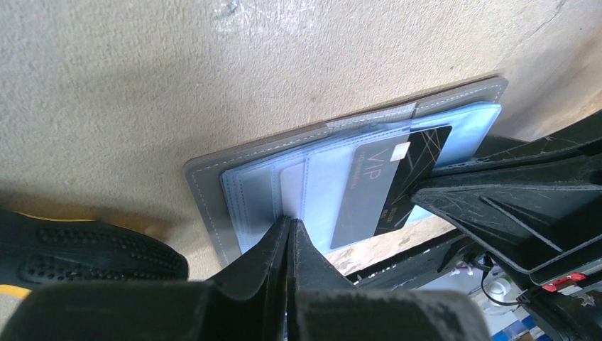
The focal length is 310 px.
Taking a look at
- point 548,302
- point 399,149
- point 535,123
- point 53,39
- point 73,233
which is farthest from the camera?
point 548,302

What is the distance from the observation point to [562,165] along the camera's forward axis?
14.5cm

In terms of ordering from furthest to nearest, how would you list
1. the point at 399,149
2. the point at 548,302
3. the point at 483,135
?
the point at 548,302 > the point at 483,135 > the point at 399,149

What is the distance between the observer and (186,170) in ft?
0.361

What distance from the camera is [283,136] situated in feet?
0.390

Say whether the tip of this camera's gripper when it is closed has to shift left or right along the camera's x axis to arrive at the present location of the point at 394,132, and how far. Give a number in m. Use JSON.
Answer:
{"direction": "right", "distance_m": 0.048}

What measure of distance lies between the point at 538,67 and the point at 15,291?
0.797ft

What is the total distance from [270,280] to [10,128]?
7.7 centimetres

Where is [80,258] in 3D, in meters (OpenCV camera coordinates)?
(-0.068, 0.026, 0.092)

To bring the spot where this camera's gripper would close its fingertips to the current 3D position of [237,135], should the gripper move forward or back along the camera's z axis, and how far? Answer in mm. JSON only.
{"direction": "back", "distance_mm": 38}

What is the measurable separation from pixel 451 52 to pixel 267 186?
0.096m

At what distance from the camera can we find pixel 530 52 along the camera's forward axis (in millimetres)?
153

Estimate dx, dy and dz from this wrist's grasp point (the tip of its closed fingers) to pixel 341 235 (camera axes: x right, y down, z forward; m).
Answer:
(0.029, 0.013, 0.032)

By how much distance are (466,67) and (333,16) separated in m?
0.079

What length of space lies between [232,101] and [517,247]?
171 mm

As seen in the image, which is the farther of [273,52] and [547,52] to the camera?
[547,52]

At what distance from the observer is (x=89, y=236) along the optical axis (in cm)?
9.5

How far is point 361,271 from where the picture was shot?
0.294m

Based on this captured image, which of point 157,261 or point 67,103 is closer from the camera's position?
point 67,103

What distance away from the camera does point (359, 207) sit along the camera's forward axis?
16.7 cm

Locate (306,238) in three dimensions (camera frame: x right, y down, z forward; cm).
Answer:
(0.0, 2.4, 11.3)

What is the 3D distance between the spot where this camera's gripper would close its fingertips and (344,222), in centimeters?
3.8

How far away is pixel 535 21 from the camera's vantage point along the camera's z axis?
0.450 ft

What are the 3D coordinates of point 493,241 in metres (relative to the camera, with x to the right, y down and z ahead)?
(0.105, 0.038, 0.170)

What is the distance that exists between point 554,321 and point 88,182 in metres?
0.429

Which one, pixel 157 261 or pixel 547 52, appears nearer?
pixel 157 261

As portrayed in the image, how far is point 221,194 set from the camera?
0.410 feet
